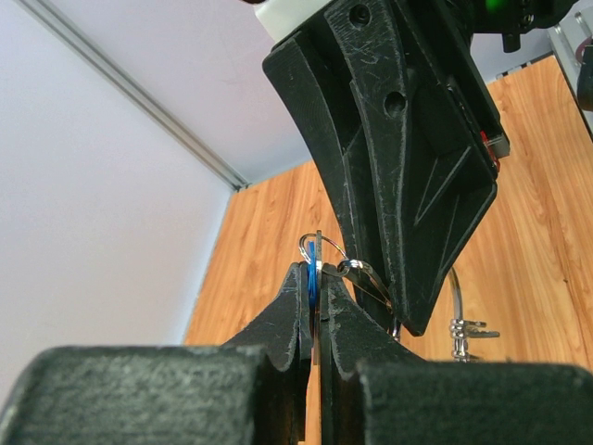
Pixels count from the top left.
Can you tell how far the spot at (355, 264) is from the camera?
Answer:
Maybe 13.7 cm.
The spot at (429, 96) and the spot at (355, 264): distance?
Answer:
Roughly 7.2 cm in a straight line.
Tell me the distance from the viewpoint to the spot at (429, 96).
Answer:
I'd estimate 15.3 cm.
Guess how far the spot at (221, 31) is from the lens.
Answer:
About 73.1 cm from the camera.
